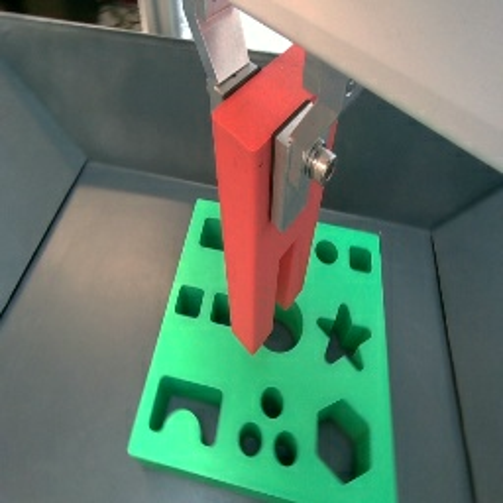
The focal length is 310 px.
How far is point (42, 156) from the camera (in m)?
0.43
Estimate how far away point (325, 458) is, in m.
0.30
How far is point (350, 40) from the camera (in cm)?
7.2
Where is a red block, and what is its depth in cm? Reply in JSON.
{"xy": [266, 266], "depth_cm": 16.8}
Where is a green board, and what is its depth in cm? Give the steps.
Position in the image: (303, 417)
Opposite edges: (160, 335), (387, 379)
Apparent size = sqrt((387 - 160)^2 + (379 - 335)^2) = 231 px
Physical size ≈ 22.5 cm
Distance from the camera = focal length * physical size / apparent size = 310 * 22.5 / 231 = 30.2 cm
